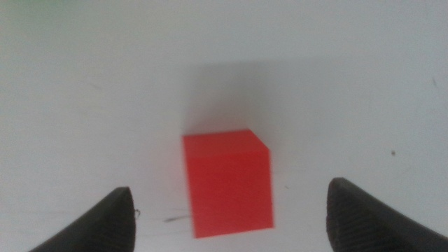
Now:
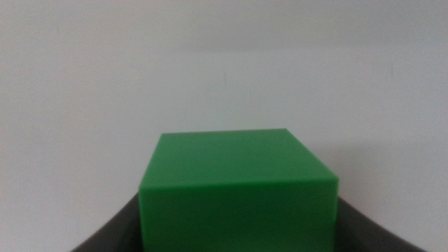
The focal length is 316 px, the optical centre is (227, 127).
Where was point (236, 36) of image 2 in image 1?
out of view
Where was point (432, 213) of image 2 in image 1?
[334, 148]
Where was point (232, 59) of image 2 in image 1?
out of view
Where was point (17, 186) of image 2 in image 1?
out of view
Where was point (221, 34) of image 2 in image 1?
out of view
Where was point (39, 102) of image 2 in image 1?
out of view
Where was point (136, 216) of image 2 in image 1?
on the gripper
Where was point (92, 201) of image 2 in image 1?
out of view
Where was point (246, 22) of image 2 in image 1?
out of view
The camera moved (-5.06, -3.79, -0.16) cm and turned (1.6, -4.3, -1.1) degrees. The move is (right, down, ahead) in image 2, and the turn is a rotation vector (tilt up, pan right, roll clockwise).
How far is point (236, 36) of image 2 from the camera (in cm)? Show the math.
In image 1: out of view, so can't triangulate
Estimated depth ≈ 19.3 cm
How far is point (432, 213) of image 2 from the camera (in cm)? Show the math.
In image 1: (334, 148)
Lens distortion: small
Without the rotation = (334, 148) rotated by (-1.6, 4.3, 1.1) degrees = (361, 160)
Parallax in x = 361 - 432 = -71 px
Pixels from centre = 361 - 227 = 134 px
Depth = (focal length × move right - pixels from centre × move ahead) / parallax = (316 × (-5.06) - 134 × (-0.16)) / (-71) = (-1598.96 - (-21.44)) / (-71) = -1577.52 / (-71) = 22.2 cm
